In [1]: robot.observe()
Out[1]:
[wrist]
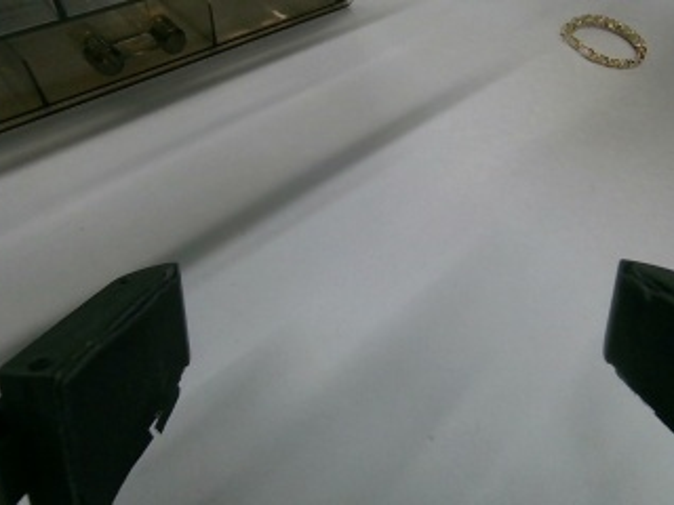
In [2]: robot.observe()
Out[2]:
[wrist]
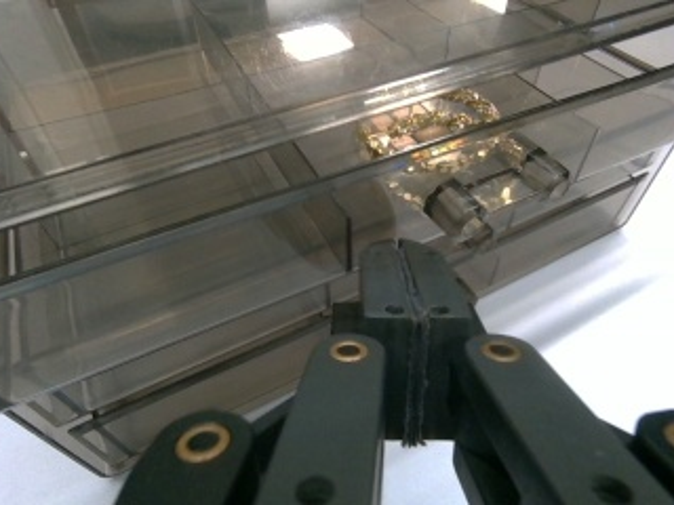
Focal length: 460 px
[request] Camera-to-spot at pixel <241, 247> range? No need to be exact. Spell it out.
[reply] Ten centimetres
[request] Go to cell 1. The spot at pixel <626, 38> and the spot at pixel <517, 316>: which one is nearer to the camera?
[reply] The spot at pixel <517, 316>
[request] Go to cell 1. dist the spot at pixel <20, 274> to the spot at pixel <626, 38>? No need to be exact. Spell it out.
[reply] Thirty-one centimetres
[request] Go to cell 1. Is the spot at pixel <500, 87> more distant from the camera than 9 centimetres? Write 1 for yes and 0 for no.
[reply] 1
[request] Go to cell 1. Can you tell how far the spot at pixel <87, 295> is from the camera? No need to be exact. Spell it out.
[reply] Thirteen centimetres
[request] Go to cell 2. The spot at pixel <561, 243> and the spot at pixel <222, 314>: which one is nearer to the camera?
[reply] The spot at pixel <222, 314>
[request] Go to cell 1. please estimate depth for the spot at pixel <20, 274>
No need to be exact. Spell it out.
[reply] Fourteen centimetres
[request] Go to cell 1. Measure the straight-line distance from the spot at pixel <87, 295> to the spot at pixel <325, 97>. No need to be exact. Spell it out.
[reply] Twelve centimetres
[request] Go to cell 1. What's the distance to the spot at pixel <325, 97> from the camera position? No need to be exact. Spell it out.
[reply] Twenty centimetres
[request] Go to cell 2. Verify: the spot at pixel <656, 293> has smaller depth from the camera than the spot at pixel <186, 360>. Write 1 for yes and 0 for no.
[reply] 0
